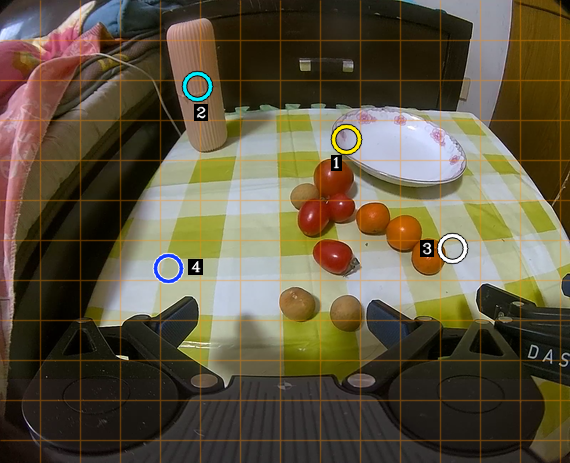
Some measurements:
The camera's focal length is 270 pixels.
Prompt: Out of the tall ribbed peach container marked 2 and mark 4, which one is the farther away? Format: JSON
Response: {"result": "tall ribbed peach container marked 2"}

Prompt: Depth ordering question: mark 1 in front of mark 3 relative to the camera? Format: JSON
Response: {"result": false}

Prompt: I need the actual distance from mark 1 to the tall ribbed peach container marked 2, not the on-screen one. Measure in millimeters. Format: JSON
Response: {"result_mm": 207}

